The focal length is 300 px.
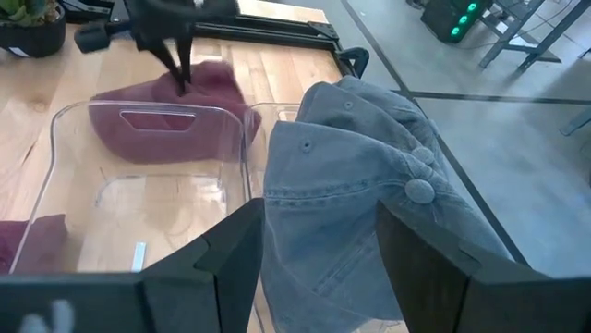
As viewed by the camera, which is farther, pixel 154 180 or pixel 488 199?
pixel 488 199

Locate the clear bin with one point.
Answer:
[138,200]

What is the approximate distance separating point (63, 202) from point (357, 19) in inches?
123.43

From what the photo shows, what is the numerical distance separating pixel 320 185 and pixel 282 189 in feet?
0.09

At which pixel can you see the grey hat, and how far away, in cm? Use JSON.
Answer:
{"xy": [370, 185], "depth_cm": 18.4}

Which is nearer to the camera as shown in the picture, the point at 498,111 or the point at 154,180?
the point at 154,180

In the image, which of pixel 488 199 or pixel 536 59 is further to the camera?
pixel 536 59

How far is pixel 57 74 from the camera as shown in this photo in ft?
1.44

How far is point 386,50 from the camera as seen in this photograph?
2.68 meters

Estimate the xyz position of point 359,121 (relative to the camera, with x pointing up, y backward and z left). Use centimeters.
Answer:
(3.8, -25.2, -5.4)

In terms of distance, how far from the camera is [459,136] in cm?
211.9

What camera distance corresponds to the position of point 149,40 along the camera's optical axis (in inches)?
13.55

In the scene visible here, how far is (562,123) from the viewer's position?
8.612 ft

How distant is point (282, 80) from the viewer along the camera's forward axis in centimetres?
56.5

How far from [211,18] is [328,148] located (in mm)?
264

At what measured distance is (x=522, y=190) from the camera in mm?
1920

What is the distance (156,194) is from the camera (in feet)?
1.19

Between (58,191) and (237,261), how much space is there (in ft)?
1.20

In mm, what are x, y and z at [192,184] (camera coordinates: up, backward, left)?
(-22, -382, 131)
